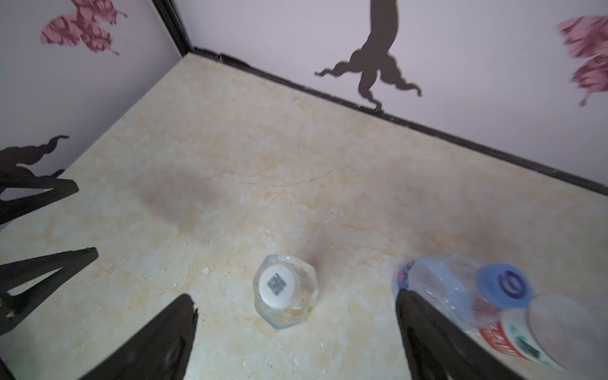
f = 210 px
The red-labelled bottle at (497, 338): still ahead of the fingertips after they advance 19 cm in the direction they face? Answer yes or no. No.
To line the hand up with the red-labelled bottle at (497, 338), how far left or right, and how far up or down (cm)? 24.2 cm to the right and 18.6 cm down.
